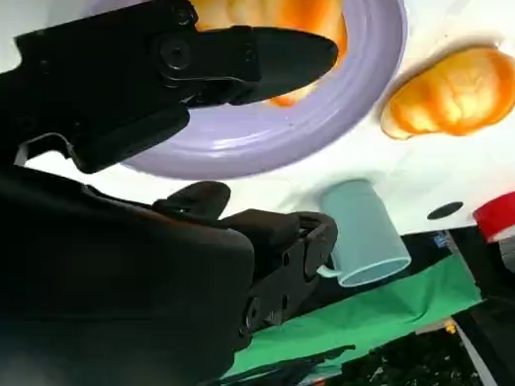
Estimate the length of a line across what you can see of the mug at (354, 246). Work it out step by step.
Real span ≈ 11.2 cm
Edge pixels: (326, 190), (372, 281)
Span in the image = √((372 - 326)² + (281 - 190)²) = 102 px
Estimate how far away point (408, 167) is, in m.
0.429
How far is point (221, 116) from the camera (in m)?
0.271
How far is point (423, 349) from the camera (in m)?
3.280
